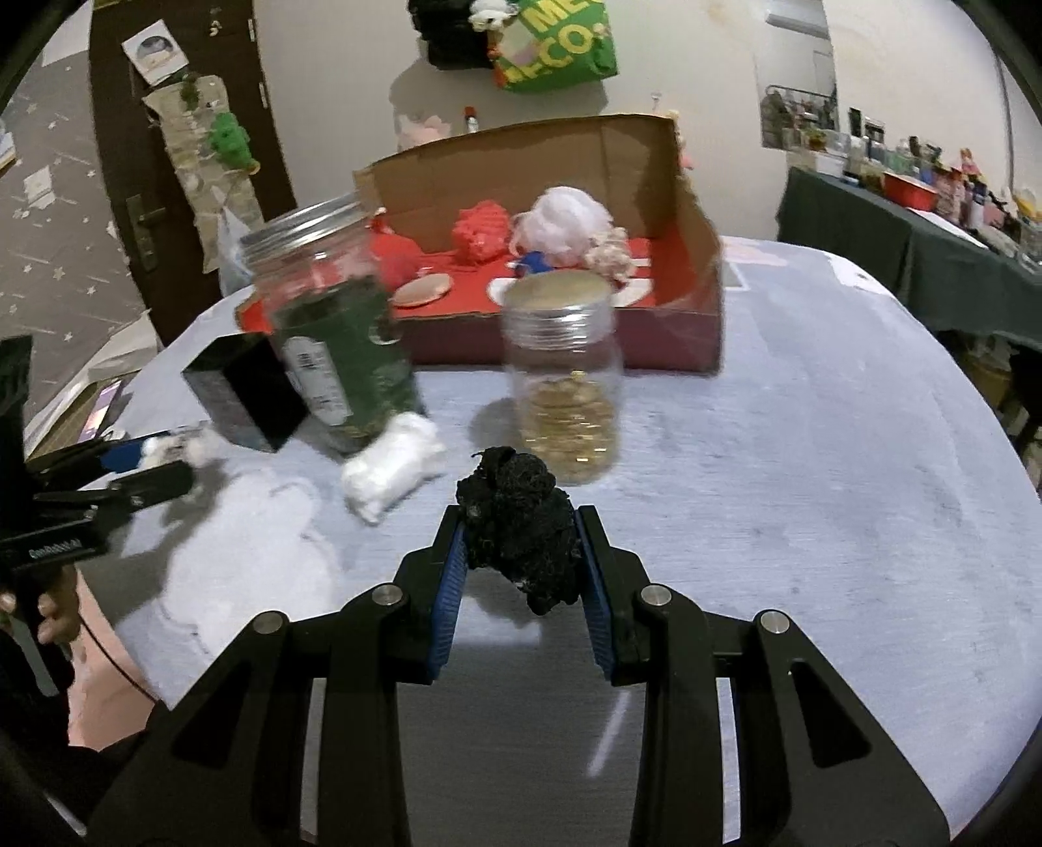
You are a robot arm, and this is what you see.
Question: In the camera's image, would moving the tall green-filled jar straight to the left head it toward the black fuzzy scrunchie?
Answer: no

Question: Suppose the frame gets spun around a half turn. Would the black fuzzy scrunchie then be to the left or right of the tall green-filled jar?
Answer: left

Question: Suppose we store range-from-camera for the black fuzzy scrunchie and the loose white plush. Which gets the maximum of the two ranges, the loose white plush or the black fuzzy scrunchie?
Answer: the loose white plush

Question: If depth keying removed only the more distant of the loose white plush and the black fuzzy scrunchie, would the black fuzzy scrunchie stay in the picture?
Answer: yes

